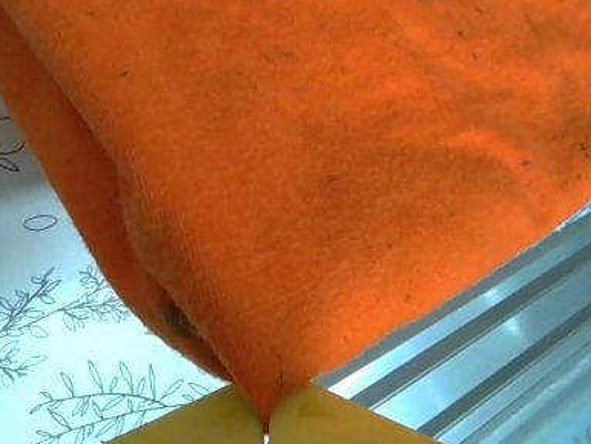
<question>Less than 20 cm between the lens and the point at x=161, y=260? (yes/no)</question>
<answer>Yes</answer>
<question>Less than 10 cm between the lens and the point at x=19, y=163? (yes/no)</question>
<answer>No</answer>
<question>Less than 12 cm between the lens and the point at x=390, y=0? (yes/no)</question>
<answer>No</answer>
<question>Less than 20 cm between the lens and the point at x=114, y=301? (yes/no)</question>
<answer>Yes</answer>
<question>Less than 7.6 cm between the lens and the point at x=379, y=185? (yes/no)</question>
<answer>No</answer>
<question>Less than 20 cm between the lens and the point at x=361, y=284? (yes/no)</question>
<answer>Yes</answer>
